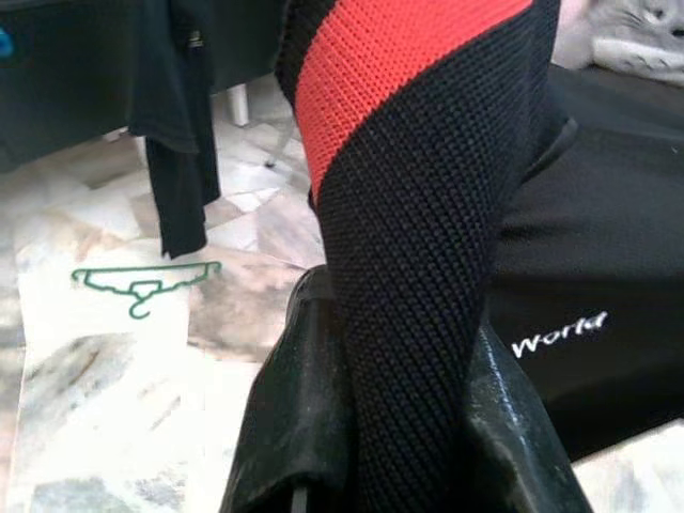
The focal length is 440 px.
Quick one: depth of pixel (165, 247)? The depth is 113.5 cm.
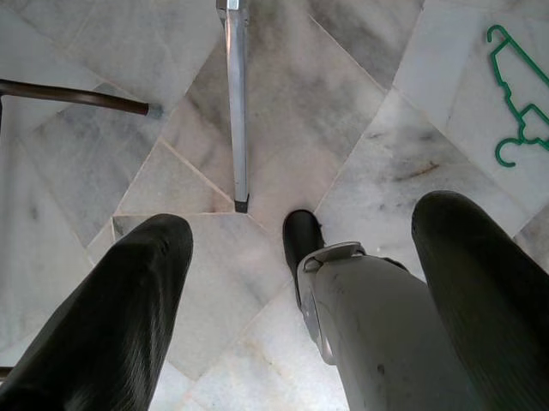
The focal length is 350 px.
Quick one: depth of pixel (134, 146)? The depth is 63.3 cm.
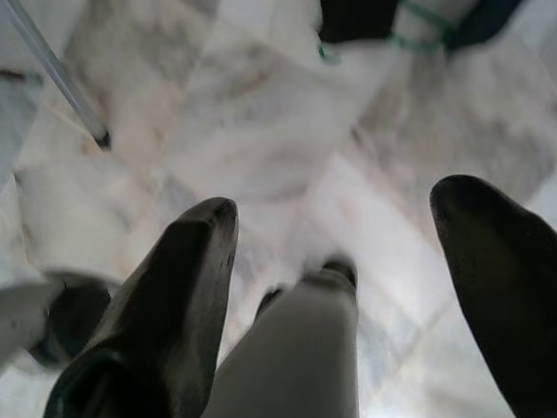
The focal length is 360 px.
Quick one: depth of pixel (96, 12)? The depth is 81.1 cm.
